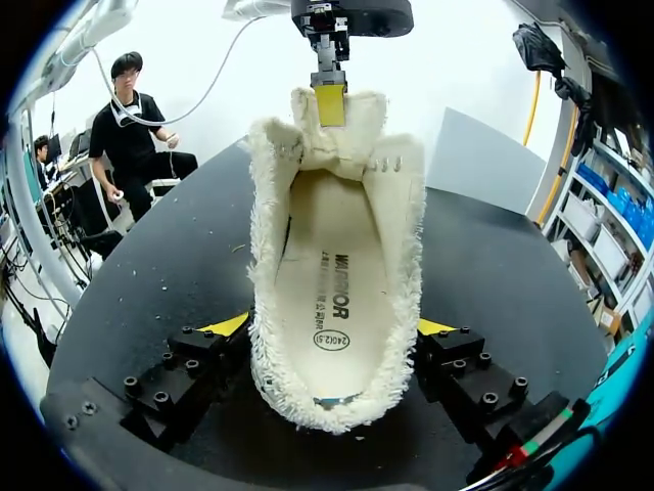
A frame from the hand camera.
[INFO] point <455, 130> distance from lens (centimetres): 25.7
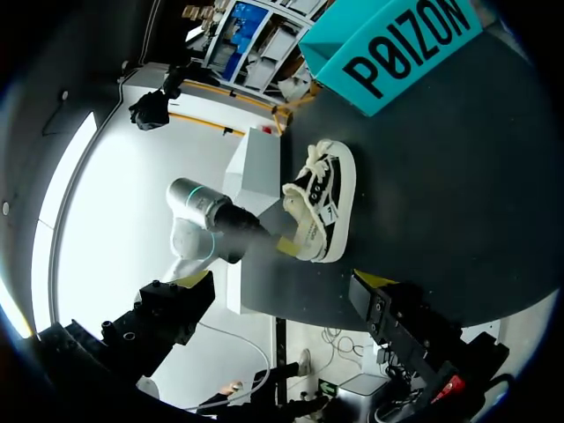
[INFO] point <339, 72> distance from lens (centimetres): 24.5
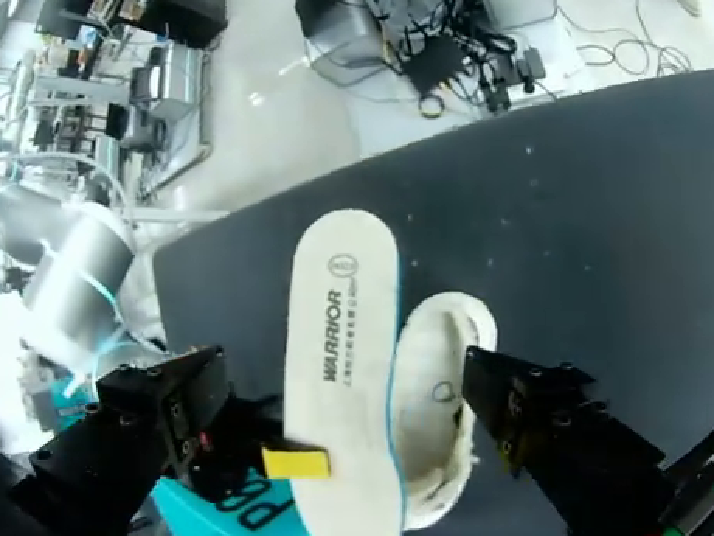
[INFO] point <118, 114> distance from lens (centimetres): 160.1
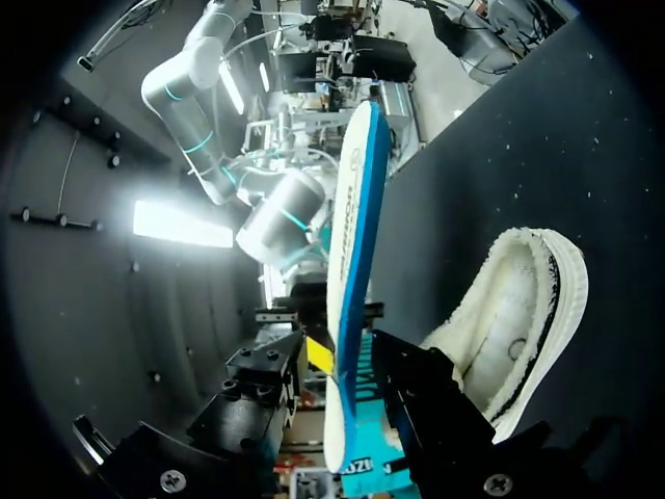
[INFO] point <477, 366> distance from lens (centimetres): 16.9
